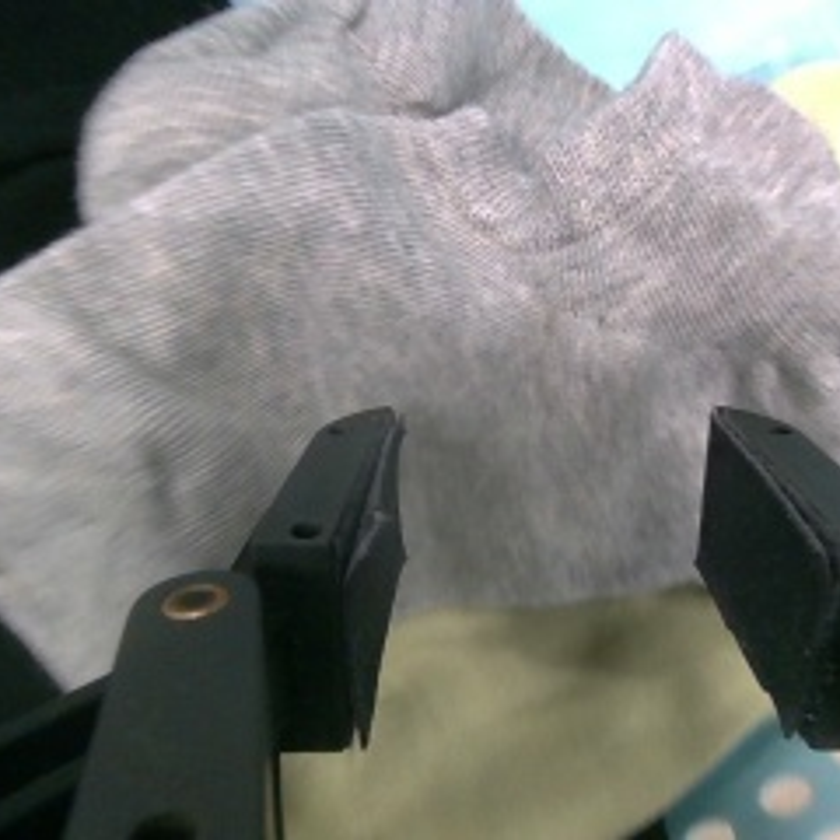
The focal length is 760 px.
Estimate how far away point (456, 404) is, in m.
0.11
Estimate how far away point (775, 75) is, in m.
0.15
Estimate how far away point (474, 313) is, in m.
0.12
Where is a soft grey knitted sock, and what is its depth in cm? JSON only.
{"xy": [565, 288], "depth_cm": 12.2}
